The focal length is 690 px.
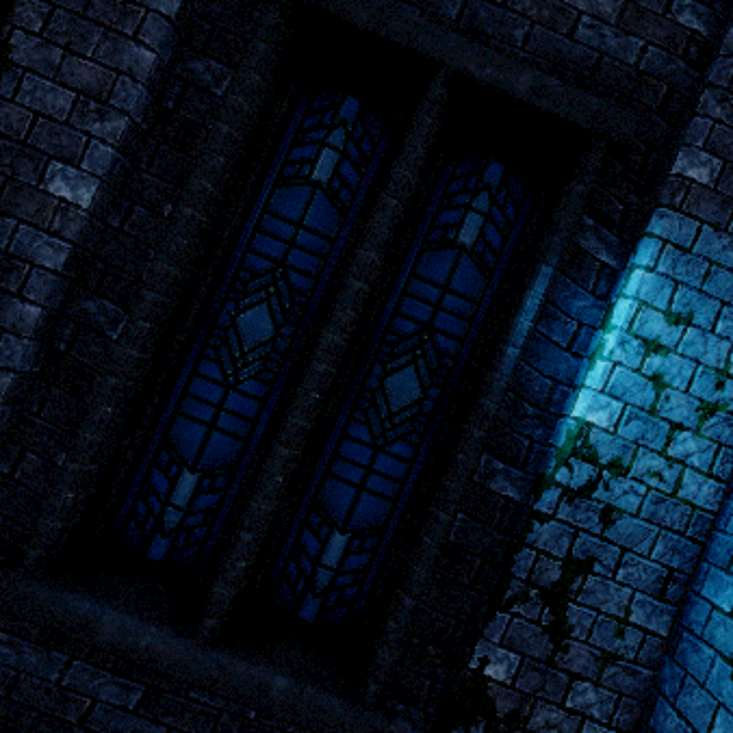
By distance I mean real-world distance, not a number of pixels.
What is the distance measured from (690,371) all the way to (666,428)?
0.34 metres

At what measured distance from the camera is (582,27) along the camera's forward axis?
411cm

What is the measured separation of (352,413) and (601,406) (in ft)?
5.09

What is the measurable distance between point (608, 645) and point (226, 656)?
2.11 m

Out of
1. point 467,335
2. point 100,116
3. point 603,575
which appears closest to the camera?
point 603,575

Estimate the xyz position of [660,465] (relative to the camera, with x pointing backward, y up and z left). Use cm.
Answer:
(-367, -55, -164)

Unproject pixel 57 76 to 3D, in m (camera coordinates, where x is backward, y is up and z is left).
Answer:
(-3.94, 1.51, 1.59)

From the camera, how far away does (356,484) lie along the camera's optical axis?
14.4ft

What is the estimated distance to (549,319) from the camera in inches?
159

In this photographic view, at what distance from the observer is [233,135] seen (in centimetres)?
411

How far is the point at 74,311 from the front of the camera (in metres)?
4.16

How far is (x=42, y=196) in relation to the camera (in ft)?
12.8

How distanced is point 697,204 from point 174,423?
132 inches

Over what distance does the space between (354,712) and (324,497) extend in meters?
1.25

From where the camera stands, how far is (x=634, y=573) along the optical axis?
3648mm

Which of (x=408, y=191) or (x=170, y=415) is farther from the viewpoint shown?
(x=170, y=415)

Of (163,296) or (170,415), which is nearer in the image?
(163,296)

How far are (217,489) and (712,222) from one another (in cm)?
333

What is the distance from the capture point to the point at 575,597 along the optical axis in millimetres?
3657

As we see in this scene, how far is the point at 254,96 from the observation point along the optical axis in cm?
416

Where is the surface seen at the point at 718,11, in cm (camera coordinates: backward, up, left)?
(-408, 215, -216)

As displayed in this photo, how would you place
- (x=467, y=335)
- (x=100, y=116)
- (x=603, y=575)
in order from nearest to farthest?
(x=603, y=575), (x=100, y=116), (x=467, y=335)

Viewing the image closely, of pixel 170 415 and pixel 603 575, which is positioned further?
pixel 170 415
